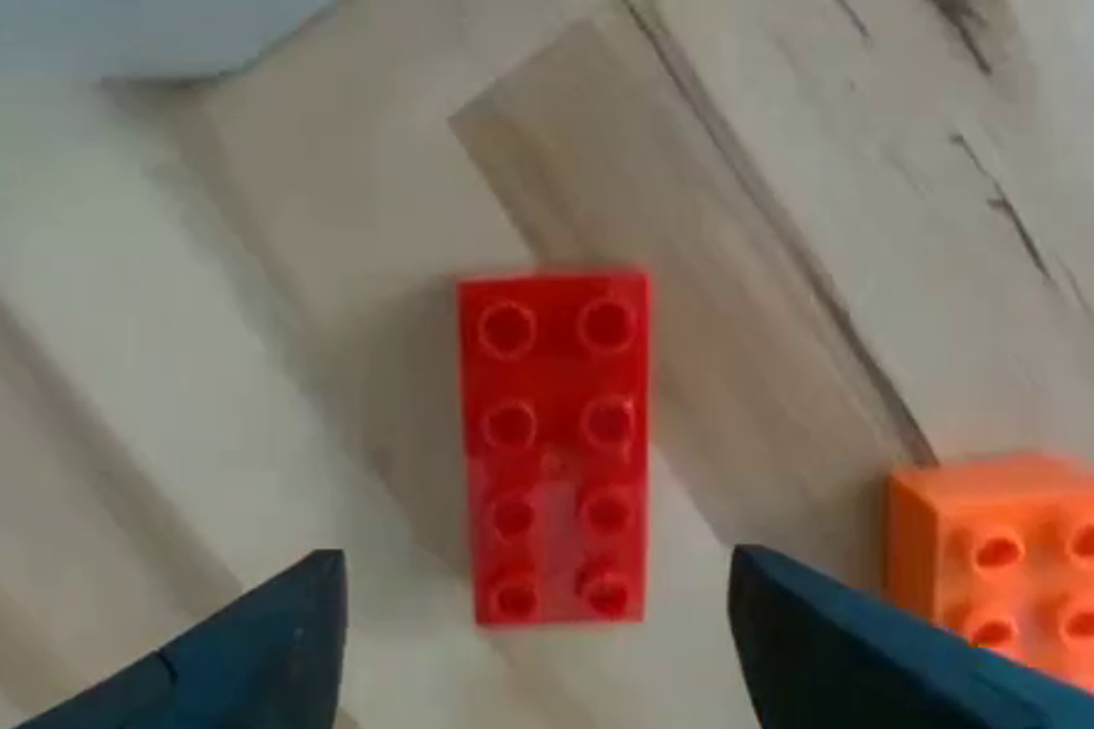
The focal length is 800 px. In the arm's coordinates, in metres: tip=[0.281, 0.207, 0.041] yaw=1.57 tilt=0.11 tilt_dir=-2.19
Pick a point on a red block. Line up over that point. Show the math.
Red block: pixel (550, 328)
Going straight down, the gripper lands at: (546, 493)
Gap right in the picture: about 0.000 m
Gap up in the picture: about 0.029 m
Picture right, in the arm's axes = (cos(yaw), sin(yaw)) = (cos(1.57), sin(1.57)) = (0.001, 1.000)
Picture up, in the arm's axes = (-sin(yaw), cos(yaw)) = (-1.000, 0.001)
Move = gap right * picture right + gap up * picture up = 0.000 * (0.001, 1.000) + 0.029 * (-1.000, 0.001) = (-0.029, 0.000) m
New position = tip + move = (0.281, 0.207) + (-0.029, 0.000) = (0.252, 0.207) m
Distance to move = sqrt((-0.029)^2 + 0.000^2) = 0.029 m
Lined up already (within 0.02 m)? 0.029 >= 0.02, so no
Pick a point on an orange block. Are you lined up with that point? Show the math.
Orange block: pixel (1006, 525)
Going straight down, the gripper lands at: (546, 493)
Gap right in the picture: about 0.079 m
Gap up in the picture: about -0.004 m
Picture right, in the arm's axes = (cos(yaw), sin(yaw)) = (cos(1.57), sin(1.57)) = (0.001, 1.000)
Picture up, in the arm's axes = (-sin(yaw), cos(yaw)) = (-1.000, 0.001)
Move = gap right * picture right + gap up * picture up = 0.079 * (0.001, 1.000) + (-0.004) * (-1.000, 0.001) = (0.004, 0.079) m
New position = tip + move = (0.281, 0.207) + (0.004, 0.079) = (0.285, 0.286) m
Distance to move = sqrt(0.004^2 + 0.079^2) = 0.079 m
Lined up (within 0.02 m)? 0.079 >= 0.02, so no
